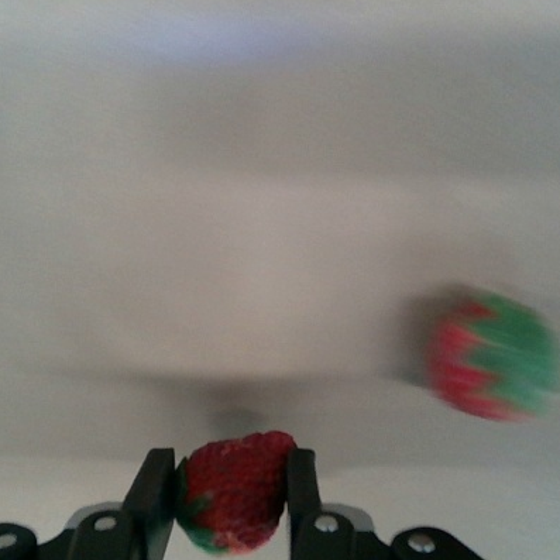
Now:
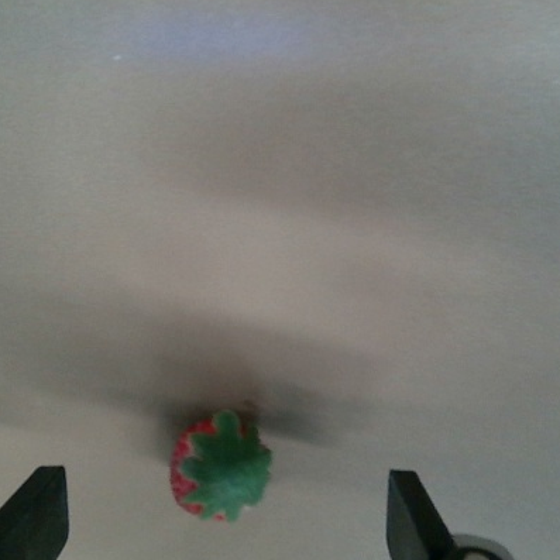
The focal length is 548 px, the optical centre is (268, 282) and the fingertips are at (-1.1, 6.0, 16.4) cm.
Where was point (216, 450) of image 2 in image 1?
[502, 331]
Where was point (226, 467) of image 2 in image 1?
[519, 346]
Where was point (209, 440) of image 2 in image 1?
[489, 321]
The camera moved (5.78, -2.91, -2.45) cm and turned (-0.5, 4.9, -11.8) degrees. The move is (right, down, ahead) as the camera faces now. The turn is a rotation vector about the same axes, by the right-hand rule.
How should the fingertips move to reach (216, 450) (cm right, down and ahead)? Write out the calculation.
Match in image 1: (502, 331)
Lens distortion: small
Without the rotation = (502, 331) rotated by (0.5, -4.9, 11.8) degrees = (435, 365)
Parallax in x = 435 - 216 = 219 px
Pixels from centre = 435 - 268 = 167 px
Depth = (focal length · move right - pixels from centre · move ahead) / parallax = (548 · 5.78 - 167 · (-2.45)) / 219 = (3167.44 - (-409.15)) / 219 = 3576.59 / 219 = 16.3 cm
Right of the camera = (x - centre x) · depth / focal length = (216 - 268) · 16.3 / 548 = -1.5 cm
Down from the camera = (y - centre y) · depth / focal length = (450 - 282) · 16.3 / 548 = 5.0 cm
From the fingertips = (right, down, depth) - fingertips = (-1.5, 5.0, 16.3) - (-1.1, 6.0, 16.4) = (-0.4, -1.0, -0.1) cm
Between the fingers? yes
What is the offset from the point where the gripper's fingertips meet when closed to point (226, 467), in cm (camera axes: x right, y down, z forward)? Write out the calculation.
Match in image 1: (519, 346)
Lens distortion: small
Without the rotation = (519, 346) rotated by (0.5, -4.9, 11.8) degrees = (447, 383)
Parallax in x = 447 - 226 = 221 px
Pixels from centre = 447 - 268 = 179 px
Depth = (focal length · move right - pixels from centre · move ahead) / parallax = (548 · 5.78 - 179 · (-2.45)) / 221 = (3167.44 - (-438.55)) / 221 = 3605.99 / 221 = 16.3 cm
Right of the camera = (x - centre x) · depth / focal length = (226 - 268) · 16.3 / 548 = -1.2 cm
Down from the camera = (y - centre y) · depth / focal length = (467 - 282) · 16.3 / 548 = 5.5 cm
From the fingertips = (right, down, depth) - fingertips = (-1.2, 5.5, 16.3) - (-1.1, 6.0, 16.4) = (-0.1, -0.5, -0.1) cm
Between the fingers? yes
